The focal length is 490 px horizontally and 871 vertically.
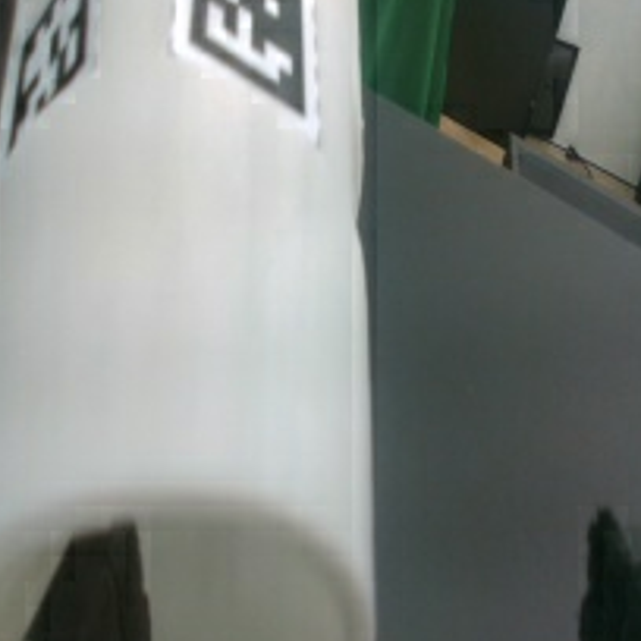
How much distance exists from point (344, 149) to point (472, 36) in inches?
89.46

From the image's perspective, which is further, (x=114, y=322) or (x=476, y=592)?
(x=476, y=592)

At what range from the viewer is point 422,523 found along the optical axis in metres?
0.145

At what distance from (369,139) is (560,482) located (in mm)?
132

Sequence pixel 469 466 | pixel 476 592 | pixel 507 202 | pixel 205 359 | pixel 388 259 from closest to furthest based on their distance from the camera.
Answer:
pixel 205 359 < pixel 476 592 < pixel 469 466 < pixel 388 259 < pixel 507 202

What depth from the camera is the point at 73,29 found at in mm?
85

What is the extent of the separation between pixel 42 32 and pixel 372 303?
123 mm

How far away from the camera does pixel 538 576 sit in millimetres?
146

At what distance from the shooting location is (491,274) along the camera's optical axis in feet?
0.712

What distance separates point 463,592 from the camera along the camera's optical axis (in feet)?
0.450

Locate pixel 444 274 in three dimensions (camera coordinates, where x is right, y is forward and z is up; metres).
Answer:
(0.052, 0.209, 0.011)

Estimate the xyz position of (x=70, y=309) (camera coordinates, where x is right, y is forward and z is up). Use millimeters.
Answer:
(-32, 64, 1)

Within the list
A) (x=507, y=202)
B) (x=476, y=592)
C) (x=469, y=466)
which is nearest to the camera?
(x=476, y=592)

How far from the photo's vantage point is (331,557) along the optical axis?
66 millimetres

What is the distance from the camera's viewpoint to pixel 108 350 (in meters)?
0.061

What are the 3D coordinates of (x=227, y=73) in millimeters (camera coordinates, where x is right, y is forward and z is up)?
(-15, 82, 23)

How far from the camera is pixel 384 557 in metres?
0.137

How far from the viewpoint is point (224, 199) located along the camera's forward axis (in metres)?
0.073

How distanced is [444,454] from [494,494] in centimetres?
1.7

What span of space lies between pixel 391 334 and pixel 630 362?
0.359 feet

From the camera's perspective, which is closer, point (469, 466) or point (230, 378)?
point (230, 378)
